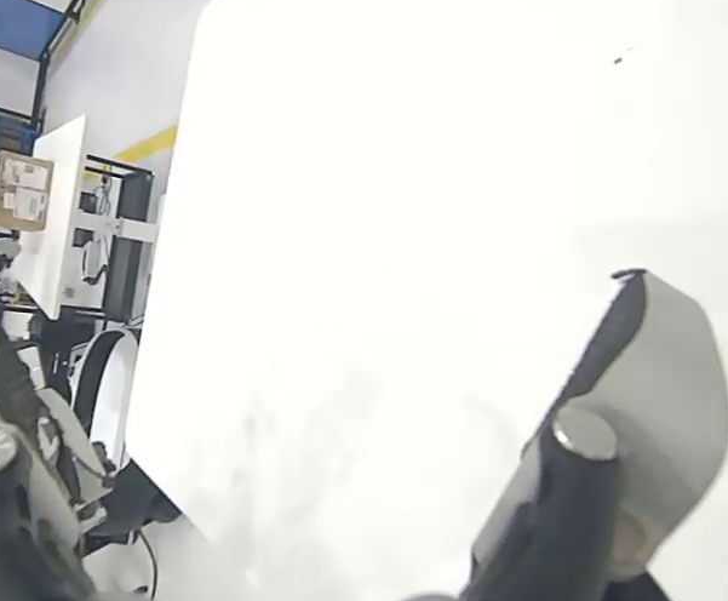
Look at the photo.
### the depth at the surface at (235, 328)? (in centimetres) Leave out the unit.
49.9

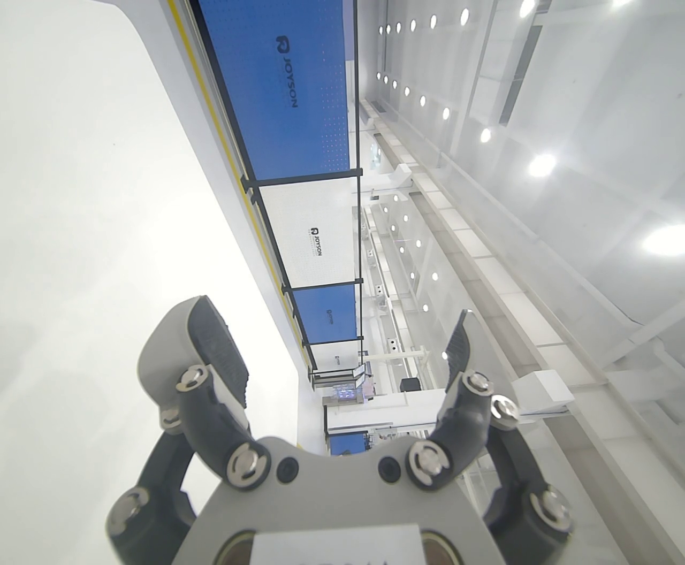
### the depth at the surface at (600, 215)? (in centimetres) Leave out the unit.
242.2

